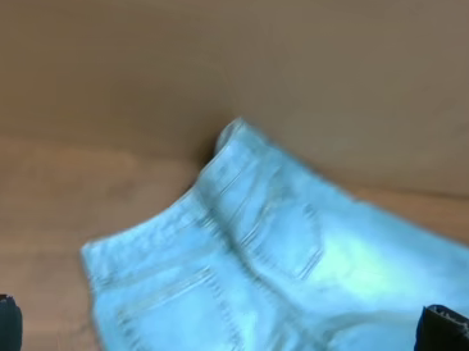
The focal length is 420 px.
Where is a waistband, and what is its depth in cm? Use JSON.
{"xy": [131, 253], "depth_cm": 55.8}
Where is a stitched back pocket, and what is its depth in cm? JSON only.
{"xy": [182, 333], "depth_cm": 52.1}
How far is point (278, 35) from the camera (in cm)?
39.8
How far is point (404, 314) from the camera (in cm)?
59.5
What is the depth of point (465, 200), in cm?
72.1
